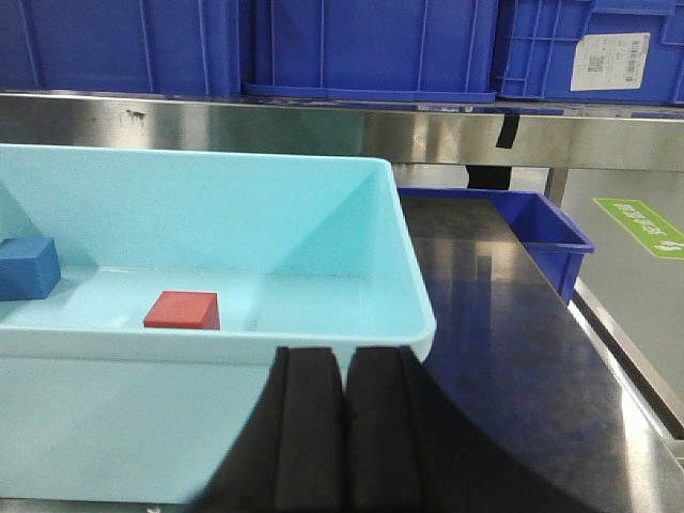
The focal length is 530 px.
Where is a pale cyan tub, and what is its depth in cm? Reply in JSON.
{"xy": [107, 428], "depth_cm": 21.6}
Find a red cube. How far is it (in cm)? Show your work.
Position in the image: (182, 310)
Endpoints: (151, 308), (219, 311)
Apparent size = sqrt((219 - 151)**2 + (311 - 308)**2) = 68 px
Real size ~ 4.1 cm
Depth = focal length * real size / apparent size = 530 * 4.1 / 68 = 32.0 cm
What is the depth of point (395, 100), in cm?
74.6
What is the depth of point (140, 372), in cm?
20.2
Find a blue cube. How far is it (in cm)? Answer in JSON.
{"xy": [28, 267], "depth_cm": 37.7}
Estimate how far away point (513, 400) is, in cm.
31.9
